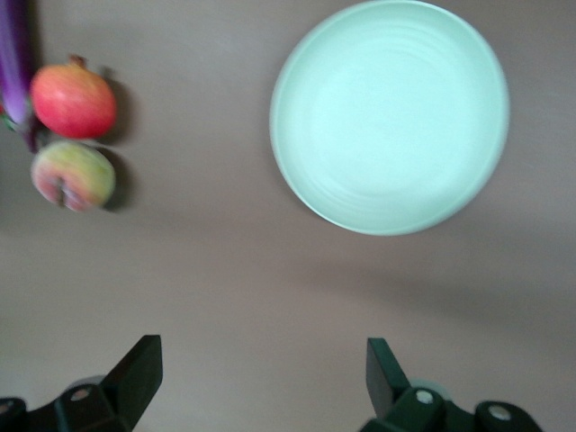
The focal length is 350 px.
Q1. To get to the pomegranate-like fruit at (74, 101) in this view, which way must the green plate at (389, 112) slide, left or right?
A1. left

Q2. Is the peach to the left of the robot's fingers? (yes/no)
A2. yes

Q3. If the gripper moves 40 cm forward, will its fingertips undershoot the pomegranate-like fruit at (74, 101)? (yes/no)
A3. no

